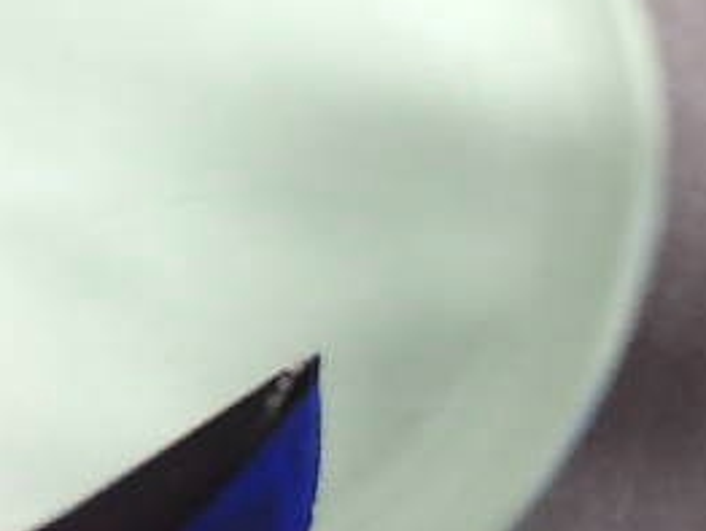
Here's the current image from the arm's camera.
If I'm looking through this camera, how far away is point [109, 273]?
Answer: 26.1 cm
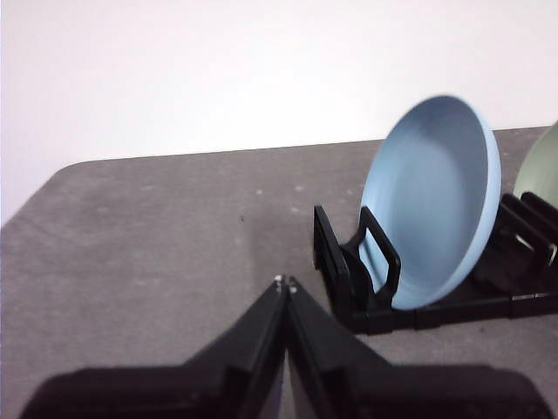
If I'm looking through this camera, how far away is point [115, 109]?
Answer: 75.2 cm
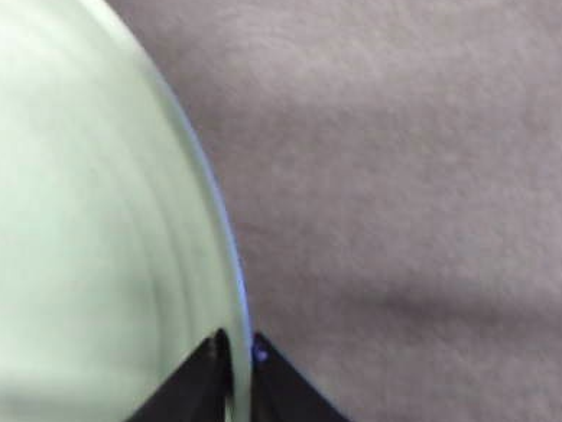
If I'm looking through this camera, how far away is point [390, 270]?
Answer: 26.5 cm
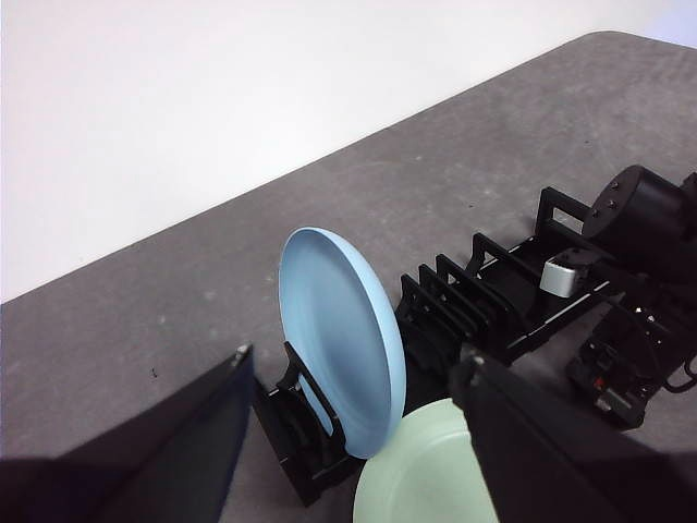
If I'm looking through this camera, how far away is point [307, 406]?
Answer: 48.0 cm
